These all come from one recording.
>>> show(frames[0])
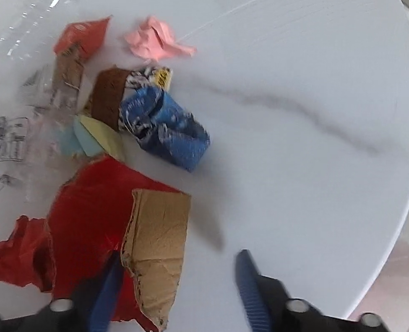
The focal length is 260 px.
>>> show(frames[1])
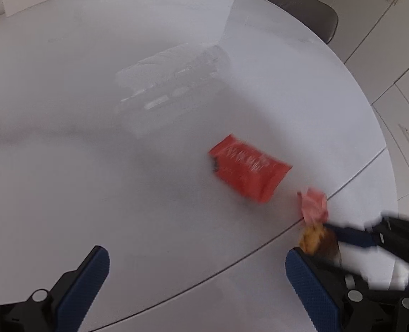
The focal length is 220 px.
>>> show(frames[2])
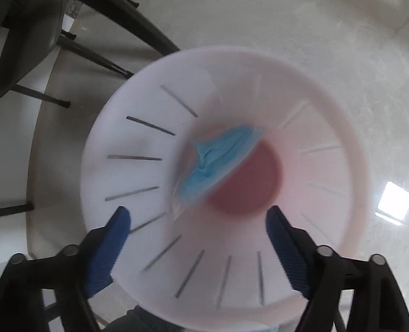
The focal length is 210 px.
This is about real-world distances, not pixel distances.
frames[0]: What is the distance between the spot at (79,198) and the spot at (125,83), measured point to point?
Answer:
89 mm.
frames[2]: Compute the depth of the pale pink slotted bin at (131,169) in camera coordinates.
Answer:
231 mm.
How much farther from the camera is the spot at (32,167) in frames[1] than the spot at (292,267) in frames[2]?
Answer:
80 mm.
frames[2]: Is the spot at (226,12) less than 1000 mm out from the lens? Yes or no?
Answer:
Yes.
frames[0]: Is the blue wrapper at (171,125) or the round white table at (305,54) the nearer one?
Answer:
The blue wrapper.
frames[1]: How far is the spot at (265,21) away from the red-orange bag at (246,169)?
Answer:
442 mm.
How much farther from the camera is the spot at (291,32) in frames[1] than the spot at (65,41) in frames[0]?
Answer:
249 mm.
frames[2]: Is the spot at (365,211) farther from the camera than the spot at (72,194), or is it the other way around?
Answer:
The spot at (72,194).
